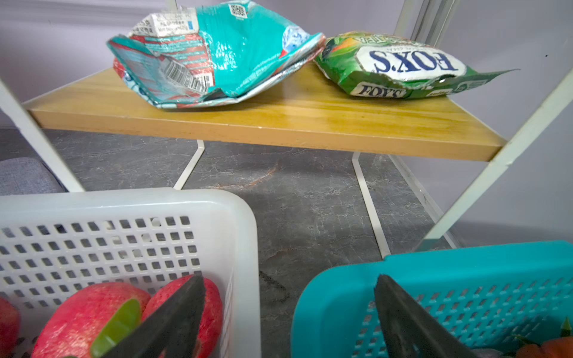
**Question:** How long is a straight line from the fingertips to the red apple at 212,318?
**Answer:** About 0.086m from the red apple at 212,318.

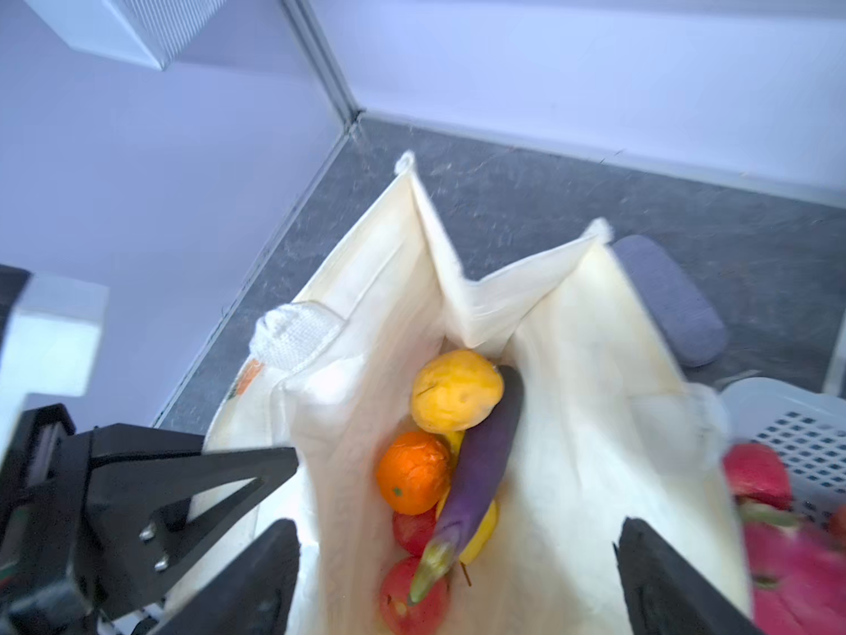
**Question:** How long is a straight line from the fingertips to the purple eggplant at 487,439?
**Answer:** About 0.240m from the purple eggplant.

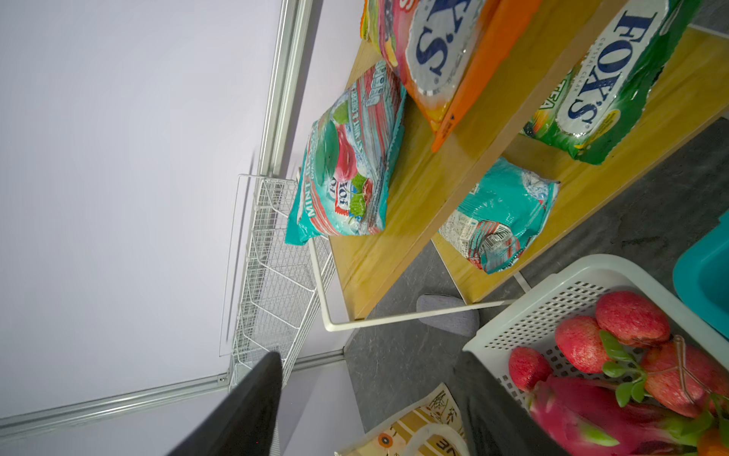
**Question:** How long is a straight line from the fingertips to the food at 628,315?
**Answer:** About 0.335m from the food at 628,315.

